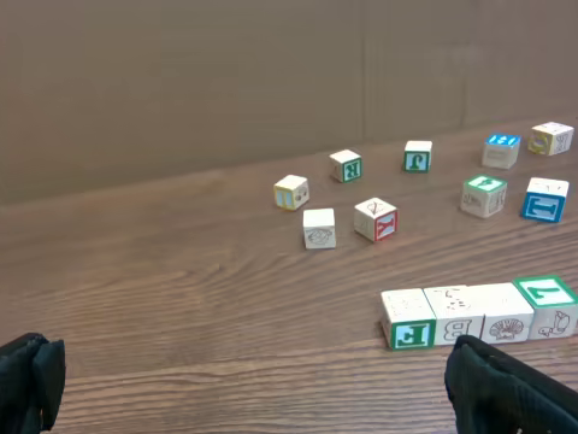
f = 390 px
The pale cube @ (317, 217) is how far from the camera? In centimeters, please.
39.3cm

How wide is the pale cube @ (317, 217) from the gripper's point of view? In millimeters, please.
29mm

